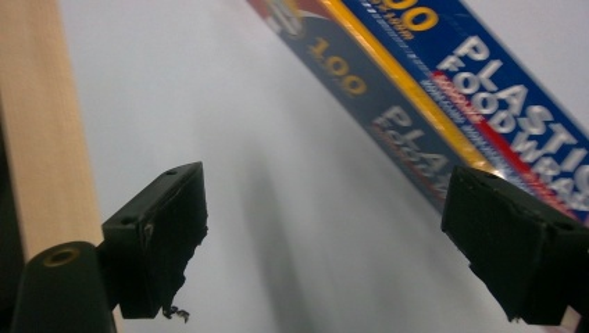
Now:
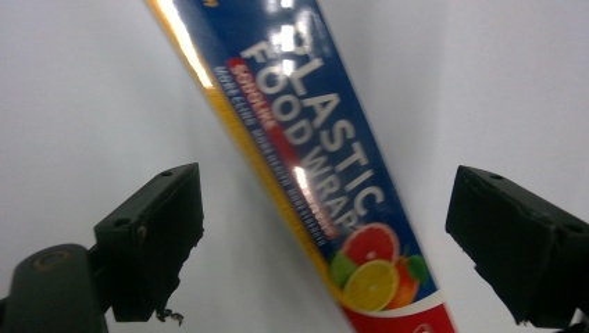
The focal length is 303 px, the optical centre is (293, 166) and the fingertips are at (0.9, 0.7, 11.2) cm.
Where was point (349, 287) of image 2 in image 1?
out of view
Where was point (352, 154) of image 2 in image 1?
[556, 135]
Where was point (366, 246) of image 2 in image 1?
out of view
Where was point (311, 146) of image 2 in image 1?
[515, 132]
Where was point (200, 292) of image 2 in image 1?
out of view
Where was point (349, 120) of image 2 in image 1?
[542, 105]
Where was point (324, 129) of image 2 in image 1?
[523, 116]
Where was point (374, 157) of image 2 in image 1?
[579, 136]
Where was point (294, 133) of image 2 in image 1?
[498, 124]
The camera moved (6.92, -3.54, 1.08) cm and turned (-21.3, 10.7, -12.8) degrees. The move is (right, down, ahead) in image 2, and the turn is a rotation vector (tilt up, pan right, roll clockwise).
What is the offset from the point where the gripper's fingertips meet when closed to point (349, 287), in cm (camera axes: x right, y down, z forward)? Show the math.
In image 1: out of view, so can't triangulate
Estimated depth ≈ 14.7 cm
Right of the camera = (x - centre x) × depth / focal length = (349 - 293) × 14.7 / 303 = 2.7 cm
Down from the camera = (y - centre y) × depth / focal length = (287 - 166) × 14.7 / 303 = 5.9 cm
From the fingertips = (right, down, depth) - fingertips = (2.7, 5.9, 14.7) - (0.9, 0.7, 11.2) = (1.8, 5.2, 3.5) cm
Would the fingertips close on that exact spot? no
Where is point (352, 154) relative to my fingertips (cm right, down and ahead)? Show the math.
In image 1: (556, 135)
Lens distortion: small
Corrected for the turn = (556, 135) rotated by (21.3, -10.7, 12.8) degrees = (496, 77)
Disparity in x = 496 - 352 = 144 px
Pixels from centre = 496 - 293 = 203 px
Depth = (focal length × move right - pixels from centre × move ahead) / disparity = (303 × 6.92 - 203 × 1.08) / 144 = (2096.76 - 219.24) / 144 = 1877.52 / 144 = 13.0 cm
Right of the camera = (x - centre x) × depth / focal length = (352 - 293) × 13.0 / 303 = 2.5 cm
Down from the camera = (y - centre y) × depth / focal length = (154 - 166) × 13.0 / 303 = -0.5 cm
From the fingertips = (right, down, depth) - fingertips = (2.5, -0.5, 13.0) - (0.9, 0.7, 11.2) = (1.6, -1.2, 1.8) cm
Would the fingertips close on that exact spot? no
